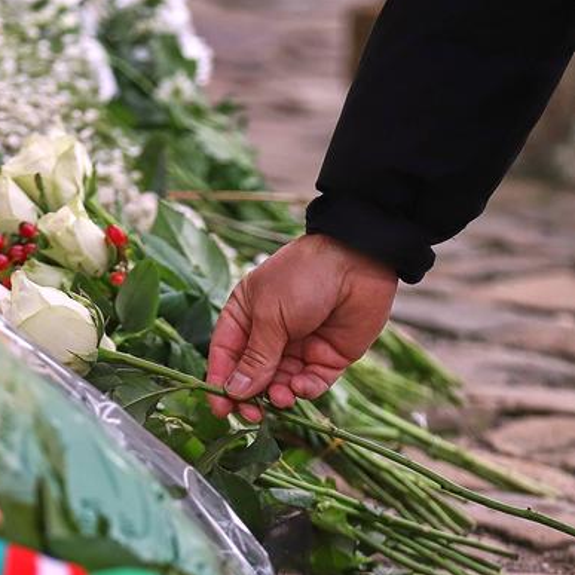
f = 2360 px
Q1. Tell me the distance from the camera to the black sleeve cuff.
A1. 1.82 m or so.

Q2. Tell me the distance from the camera to point 382,488.
A2. 2.20 m or so.

Q3. Tell me the distance from the camera to point 97,568.
A3. 1.50 m or so.

Q4. Tell me the distance from the camera to point 395,480.
A4. 2.17 m or so.

Q5. Tell me the distance from the camera to point 340,170.
A5. 1.83 m or so.

Q6. From the black sleeve cuff at 373,234, how far is point 97,568?
A6. 0.45 m or so.

Q7. Based on this photo, what's the distance between point 340,170 and point 395,480?
A7. Around 0.43 m.

